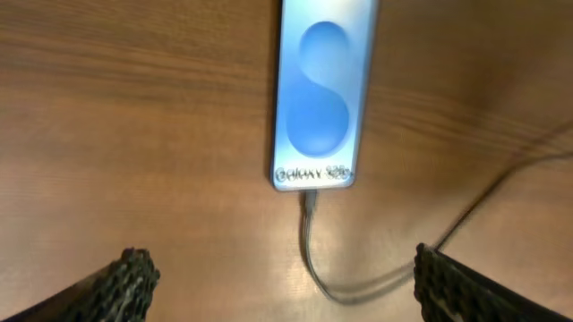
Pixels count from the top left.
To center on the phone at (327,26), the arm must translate right.
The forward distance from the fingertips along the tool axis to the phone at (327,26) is 6.4 inches.
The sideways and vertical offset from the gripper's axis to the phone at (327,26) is 1.2 inches to the right and 2.7 inches up.
